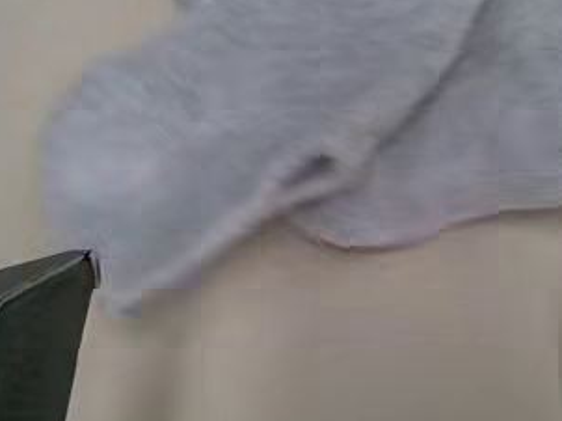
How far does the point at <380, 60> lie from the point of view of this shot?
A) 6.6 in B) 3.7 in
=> A
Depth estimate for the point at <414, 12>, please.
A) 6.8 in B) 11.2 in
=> A
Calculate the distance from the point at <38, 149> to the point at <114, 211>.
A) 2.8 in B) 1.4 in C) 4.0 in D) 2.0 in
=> B
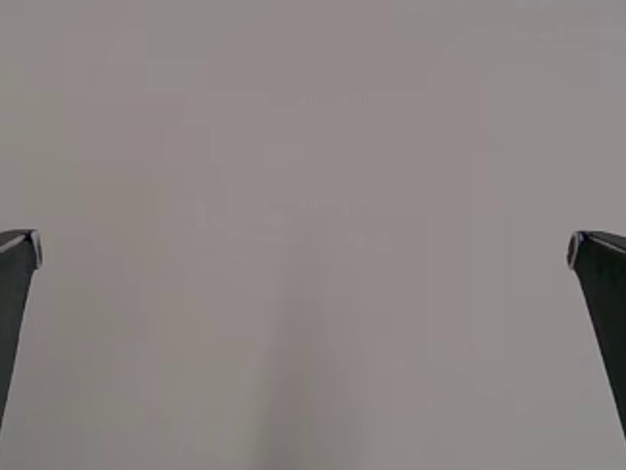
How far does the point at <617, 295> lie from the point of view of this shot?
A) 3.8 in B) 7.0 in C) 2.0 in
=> A
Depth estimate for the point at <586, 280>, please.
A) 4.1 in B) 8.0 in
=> A
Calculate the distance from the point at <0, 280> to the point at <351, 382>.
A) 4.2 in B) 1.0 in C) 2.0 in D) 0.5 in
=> A
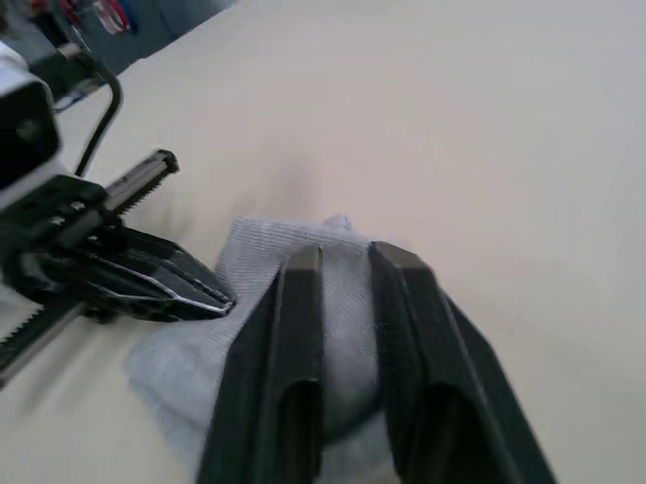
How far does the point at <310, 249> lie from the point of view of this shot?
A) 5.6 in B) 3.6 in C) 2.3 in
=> B
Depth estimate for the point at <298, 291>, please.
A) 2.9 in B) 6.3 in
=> A
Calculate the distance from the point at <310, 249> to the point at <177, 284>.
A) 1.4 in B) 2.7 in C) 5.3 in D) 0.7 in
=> B
